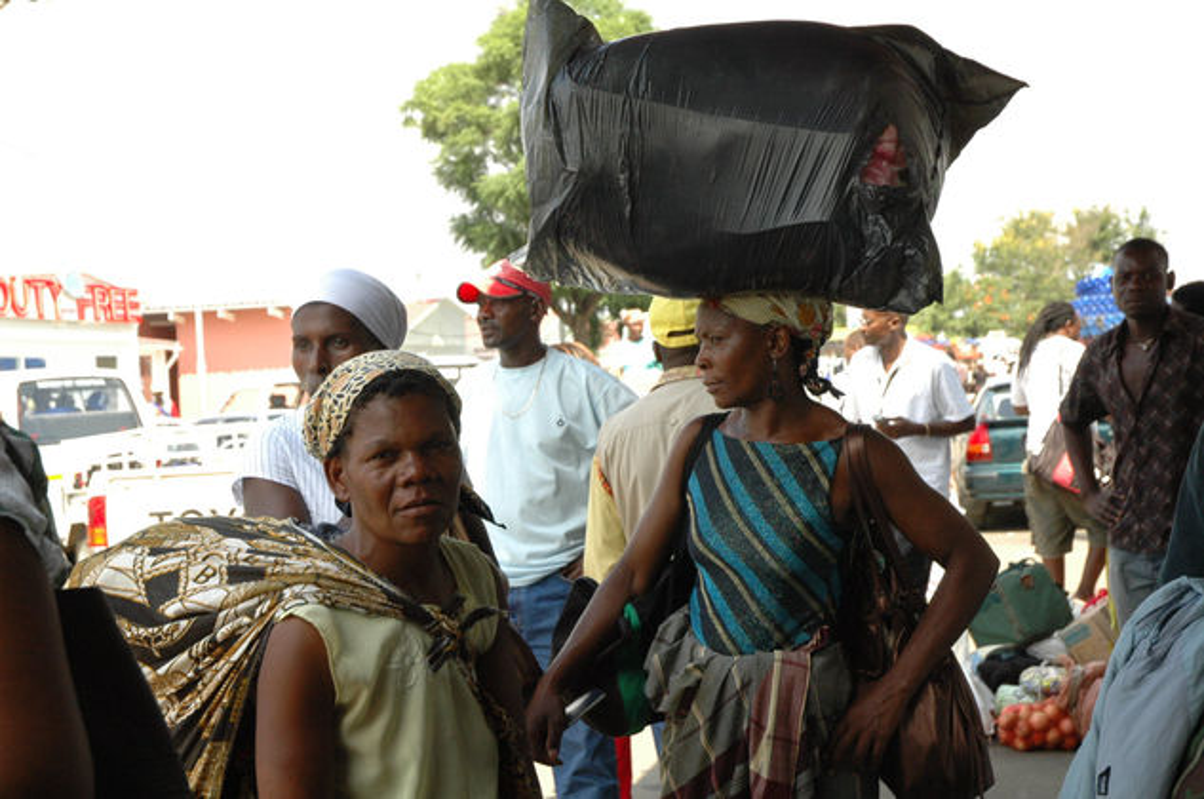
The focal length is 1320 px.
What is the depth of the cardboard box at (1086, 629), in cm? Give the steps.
Edge pixels: (1060, 640), (1114, 618)
Physical size ≈ 28.5 cm
Size in the image = √((1114 - 1060)² + (640 - 618)²) = 58 px
Depth = focal length × physical size / size in the image = 1320 × 28.5 / 58 = 648.6 cm
